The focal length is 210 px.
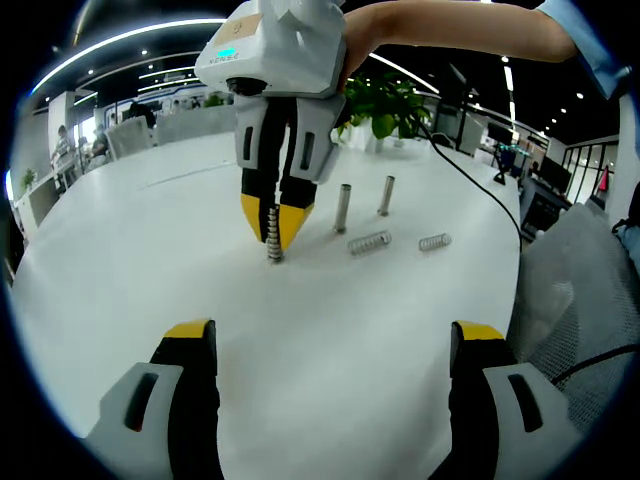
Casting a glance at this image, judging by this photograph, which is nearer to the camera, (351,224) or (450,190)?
(351,224)

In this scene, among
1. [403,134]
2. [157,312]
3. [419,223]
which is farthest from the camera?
[403,134]

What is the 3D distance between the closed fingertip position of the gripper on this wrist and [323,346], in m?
0.031

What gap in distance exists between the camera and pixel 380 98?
0.542 m

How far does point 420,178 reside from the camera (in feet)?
1.689

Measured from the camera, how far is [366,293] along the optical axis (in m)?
0.182

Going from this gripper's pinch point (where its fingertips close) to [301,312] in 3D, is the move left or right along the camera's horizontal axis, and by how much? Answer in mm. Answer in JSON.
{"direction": "left", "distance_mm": 24}

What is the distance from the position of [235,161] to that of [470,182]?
745 millimetres

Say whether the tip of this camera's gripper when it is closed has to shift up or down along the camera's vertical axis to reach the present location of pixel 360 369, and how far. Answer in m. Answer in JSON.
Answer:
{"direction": "down", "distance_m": 0.034}

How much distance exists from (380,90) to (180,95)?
6188mm

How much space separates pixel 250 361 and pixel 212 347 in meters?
0.047

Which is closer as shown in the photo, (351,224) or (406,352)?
(406,352)

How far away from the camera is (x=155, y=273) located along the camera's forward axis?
16.2 centimetres

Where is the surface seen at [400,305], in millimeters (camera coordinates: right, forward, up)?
(64, 172, -63)

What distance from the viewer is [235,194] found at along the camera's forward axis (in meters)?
0.320

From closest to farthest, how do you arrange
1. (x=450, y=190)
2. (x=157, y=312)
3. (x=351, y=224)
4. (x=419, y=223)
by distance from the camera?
1. (x=157, y=312)
2. (x=351, y=224)
3. (x=419, y=223)
4. (x=450, y=190)

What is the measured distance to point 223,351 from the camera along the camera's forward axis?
0.119 metres

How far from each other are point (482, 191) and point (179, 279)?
30.49 inches

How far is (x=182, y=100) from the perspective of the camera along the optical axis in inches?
151.43

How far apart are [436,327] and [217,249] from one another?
0.750 ft

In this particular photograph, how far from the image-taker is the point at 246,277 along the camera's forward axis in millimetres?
182

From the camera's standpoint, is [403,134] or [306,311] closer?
[306,311]

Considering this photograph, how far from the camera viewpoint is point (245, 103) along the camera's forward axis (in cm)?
12.5

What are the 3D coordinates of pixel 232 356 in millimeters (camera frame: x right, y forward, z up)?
(-66, 118, -85)

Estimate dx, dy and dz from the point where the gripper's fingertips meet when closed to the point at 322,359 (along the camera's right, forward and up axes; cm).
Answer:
(-0.7, 1.1, -2.8)

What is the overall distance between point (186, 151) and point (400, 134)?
767 mm

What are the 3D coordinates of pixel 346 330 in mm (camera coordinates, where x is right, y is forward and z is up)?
(14, 149, -74)
